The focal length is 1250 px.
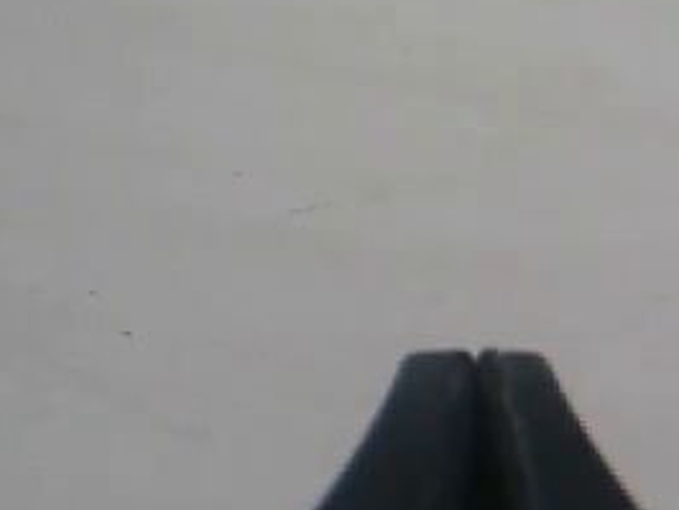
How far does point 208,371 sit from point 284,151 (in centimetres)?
9.0

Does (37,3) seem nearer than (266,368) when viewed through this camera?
No

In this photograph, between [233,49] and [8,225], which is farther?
[233,49]

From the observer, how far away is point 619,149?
0.421 metres

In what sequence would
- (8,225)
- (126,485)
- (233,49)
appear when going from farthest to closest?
(233,49) → (8,225) → (126,485)

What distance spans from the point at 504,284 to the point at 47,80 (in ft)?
0.511

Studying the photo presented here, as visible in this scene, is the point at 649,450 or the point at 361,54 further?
the point at 361,54

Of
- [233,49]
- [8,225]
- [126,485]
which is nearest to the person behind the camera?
[126,485]

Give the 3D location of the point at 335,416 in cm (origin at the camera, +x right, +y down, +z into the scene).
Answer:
(-0.1, 4.1, 32.6)

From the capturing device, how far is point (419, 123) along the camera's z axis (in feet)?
1.358

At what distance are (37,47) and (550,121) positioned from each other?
6.73 inches

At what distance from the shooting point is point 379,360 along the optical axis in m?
0.341

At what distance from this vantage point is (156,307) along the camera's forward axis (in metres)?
0.343

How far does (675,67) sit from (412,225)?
14.8cm

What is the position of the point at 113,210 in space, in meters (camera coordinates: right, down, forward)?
(-0.063, -0.013, 0.365)

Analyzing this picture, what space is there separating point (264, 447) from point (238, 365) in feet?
0.084

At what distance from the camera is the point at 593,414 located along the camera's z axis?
339mm

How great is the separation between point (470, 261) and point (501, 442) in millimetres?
276

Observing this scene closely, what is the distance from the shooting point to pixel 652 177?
0.415 metres

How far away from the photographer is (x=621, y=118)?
0.435m

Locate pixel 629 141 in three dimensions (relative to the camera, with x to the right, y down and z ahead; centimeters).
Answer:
(10.0, -3.9, 42.6)

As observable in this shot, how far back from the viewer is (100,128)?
38.9 centimetres

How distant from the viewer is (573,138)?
1.384 ft
